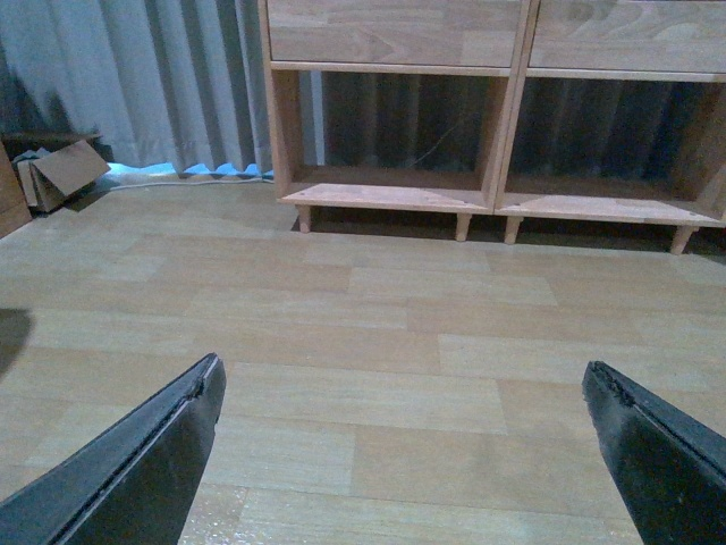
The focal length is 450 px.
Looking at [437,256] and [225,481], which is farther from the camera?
[437,256]

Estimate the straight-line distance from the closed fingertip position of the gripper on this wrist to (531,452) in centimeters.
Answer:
69.6

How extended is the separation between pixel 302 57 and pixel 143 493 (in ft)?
3.697

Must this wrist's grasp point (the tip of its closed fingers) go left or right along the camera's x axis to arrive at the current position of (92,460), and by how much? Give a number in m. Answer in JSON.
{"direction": "left", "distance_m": 0.051}

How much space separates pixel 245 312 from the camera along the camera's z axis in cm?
99.1

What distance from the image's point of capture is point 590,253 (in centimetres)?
125.5

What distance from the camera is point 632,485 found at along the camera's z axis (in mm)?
85

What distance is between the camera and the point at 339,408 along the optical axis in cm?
77.0

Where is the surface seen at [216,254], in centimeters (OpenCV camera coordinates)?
(-38.9, -6.4, 120.3)

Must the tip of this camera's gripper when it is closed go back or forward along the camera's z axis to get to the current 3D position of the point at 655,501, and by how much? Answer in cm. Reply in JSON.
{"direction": "back", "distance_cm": 2.2}

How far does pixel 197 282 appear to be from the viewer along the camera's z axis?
1089mm

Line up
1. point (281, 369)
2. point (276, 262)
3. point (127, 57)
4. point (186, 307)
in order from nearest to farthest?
1. point (281, 369)
2. point (186, 307)
3. point (276, 262)
4. point (127, 57)

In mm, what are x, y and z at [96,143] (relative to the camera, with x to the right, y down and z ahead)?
(-951, -484, 1608)

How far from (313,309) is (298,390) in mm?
238

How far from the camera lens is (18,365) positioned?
0.847 meters

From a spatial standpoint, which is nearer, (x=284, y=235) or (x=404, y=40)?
(x=404, y=40)

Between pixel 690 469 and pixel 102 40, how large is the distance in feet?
5.962

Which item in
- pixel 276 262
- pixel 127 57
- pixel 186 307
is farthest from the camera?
pixel 127 57

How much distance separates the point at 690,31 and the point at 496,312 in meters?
0.727

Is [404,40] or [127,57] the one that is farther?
[127,57]

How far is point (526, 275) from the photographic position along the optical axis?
114.4cm

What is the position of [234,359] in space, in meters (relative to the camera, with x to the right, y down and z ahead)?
(-0.246, 0.154, 0.867)

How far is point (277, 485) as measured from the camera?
0.649 metres

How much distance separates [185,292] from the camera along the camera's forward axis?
1.051m

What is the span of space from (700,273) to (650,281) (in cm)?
16.4

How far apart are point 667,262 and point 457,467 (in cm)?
93.4

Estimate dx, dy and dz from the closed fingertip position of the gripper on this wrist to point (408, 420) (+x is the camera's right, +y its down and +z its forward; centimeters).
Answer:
(6.8, 21.3, 64.8)
